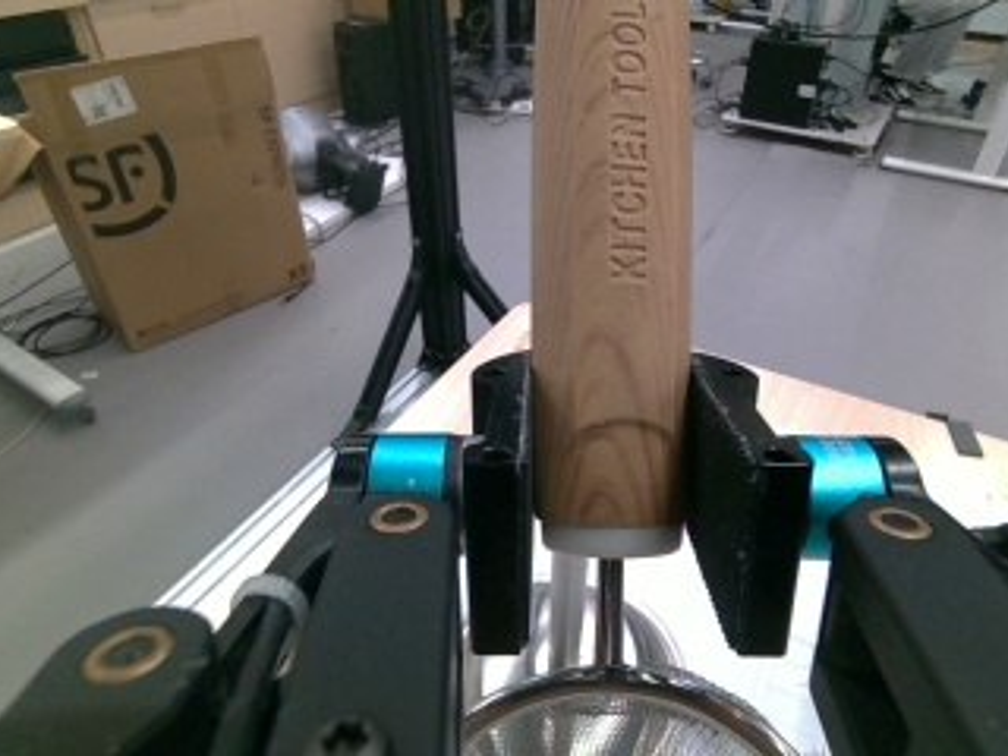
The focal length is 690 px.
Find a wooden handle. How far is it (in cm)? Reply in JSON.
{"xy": [612, 42], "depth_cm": 8.8}
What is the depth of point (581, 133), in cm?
8.8
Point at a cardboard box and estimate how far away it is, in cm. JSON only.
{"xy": [165, 174], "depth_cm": 155.1}
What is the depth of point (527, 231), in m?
2.332
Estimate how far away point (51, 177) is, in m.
1.424
